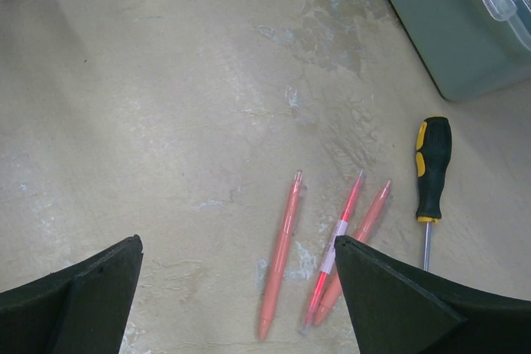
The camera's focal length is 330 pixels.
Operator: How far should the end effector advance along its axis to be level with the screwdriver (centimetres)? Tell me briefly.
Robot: About 14.9cm.
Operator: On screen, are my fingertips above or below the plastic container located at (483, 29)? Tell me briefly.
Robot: In the 2D image, the fingertips are below the plastic container located at (483, 29).
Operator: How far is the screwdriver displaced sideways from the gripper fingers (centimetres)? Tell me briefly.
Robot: 17.7cm right or so.
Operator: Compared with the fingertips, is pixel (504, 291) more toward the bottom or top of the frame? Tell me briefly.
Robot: Pixel (504, 291) is closer to the bottom edge than the fingertips.
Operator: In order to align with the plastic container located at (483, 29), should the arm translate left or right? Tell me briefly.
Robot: Right, I think.
